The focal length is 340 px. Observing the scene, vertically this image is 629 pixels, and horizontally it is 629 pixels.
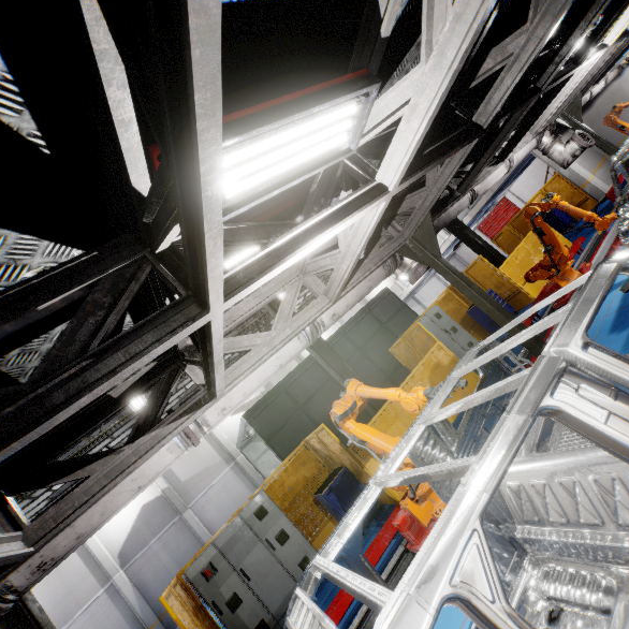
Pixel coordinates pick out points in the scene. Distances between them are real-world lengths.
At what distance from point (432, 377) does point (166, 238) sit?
8.05m

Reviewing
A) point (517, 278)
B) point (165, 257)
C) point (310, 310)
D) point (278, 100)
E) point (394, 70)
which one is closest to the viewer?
point (278, 100)

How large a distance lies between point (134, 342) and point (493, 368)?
3.32 metres

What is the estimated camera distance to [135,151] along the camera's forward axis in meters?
1.72

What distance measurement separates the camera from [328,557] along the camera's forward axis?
7.05 feet

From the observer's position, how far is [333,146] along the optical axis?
2760 millimetres

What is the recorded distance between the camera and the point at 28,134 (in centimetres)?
153

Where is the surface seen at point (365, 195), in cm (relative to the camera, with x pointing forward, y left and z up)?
(311, -46, 107)

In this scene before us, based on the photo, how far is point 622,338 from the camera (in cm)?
507

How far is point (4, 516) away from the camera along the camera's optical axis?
303 cm

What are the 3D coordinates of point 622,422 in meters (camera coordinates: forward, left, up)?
(1.46, -1.34, -0.47)

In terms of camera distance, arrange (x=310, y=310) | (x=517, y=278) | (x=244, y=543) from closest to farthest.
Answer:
(x=310, y=310) → (x=244, y=543) → (x=517, y=278)

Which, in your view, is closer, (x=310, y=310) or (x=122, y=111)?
(x=122, y=111)

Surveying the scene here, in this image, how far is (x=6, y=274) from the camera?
75.2 inches

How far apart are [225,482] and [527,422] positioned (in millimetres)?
22612

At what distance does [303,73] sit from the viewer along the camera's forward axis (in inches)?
97.0

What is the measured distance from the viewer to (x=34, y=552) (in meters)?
2.98

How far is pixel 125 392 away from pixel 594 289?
13.8 ft

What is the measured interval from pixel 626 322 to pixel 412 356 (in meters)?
5.66

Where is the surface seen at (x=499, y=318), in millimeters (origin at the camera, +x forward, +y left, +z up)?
(5380, -2939, -64)

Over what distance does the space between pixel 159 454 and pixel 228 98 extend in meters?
3.35

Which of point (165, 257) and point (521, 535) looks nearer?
point (165, 257)

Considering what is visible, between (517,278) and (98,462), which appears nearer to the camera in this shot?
(98,462)
